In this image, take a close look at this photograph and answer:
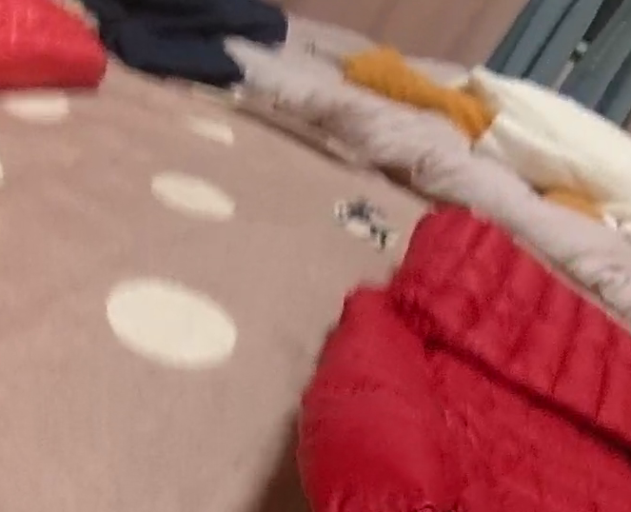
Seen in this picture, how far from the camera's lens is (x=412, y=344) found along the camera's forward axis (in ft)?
1.03

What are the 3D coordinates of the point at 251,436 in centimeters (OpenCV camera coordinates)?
(-2.7, 7.2, 23.0)

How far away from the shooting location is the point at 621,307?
0.65m

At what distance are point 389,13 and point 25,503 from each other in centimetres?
149.9

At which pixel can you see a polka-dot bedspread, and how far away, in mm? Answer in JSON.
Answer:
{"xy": [9, 335], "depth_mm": 216}

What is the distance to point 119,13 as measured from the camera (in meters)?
0.69

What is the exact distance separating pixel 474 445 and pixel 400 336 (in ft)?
0.24

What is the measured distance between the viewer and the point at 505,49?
136.5 centimetres

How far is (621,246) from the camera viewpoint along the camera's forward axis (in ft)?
2.36

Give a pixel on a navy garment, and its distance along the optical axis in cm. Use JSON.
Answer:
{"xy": [181, 21], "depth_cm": 73.5}

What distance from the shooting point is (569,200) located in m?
0.82

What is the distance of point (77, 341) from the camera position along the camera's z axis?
0.759 feet

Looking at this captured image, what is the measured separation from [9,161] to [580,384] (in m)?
0.40

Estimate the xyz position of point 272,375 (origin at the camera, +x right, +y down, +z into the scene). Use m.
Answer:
(-0.021, 0.056, 0.273)

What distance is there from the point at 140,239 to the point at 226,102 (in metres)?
0.40

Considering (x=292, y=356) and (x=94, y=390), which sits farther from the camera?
(x=292, y=356)

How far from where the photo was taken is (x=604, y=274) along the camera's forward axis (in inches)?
25.90

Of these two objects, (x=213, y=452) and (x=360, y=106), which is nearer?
(x=213, y=452)

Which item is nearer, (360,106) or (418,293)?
(418,293)
